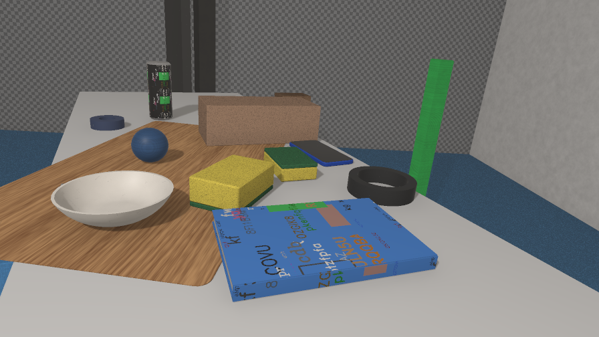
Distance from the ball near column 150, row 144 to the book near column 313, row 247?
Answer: About 0.343 meters apart.
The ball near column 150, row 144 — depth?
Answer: 0.578 meters or so.
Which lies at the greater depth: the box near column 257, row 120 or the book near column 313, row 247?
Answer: The box is farther.
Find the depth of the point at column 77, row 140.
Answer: Somewhere near 0.693 meters.
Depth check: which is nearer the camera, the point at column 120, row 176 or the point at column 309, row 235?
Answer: That's the point at column 309, row 235.
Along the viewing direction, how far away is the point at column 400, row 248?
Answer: It's about 0.382 meters away.
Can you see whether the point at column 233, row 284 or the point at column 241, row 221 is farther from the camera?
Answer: The point at column 241, row 221 sits farther back.
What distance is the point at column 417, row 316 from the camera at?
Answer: Depth: 0.312 meters.
